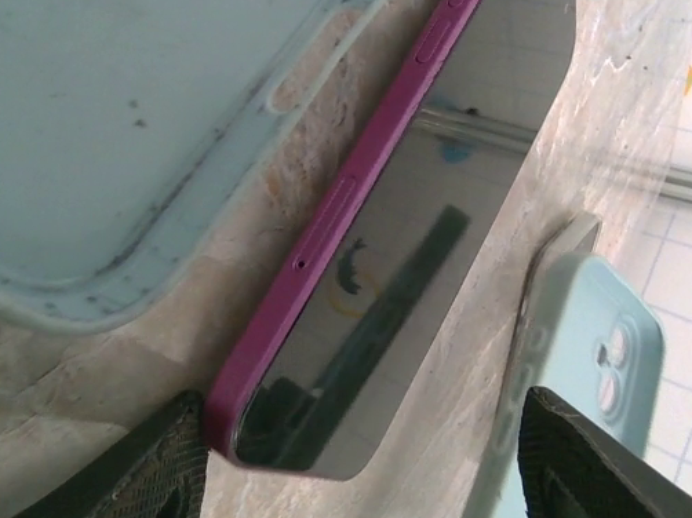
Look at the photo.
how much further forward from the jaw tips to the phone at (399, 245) Roughly 4.2 centimeters ahead of the tips.
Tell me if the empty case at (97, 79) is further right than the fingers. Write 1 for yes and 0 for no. 0
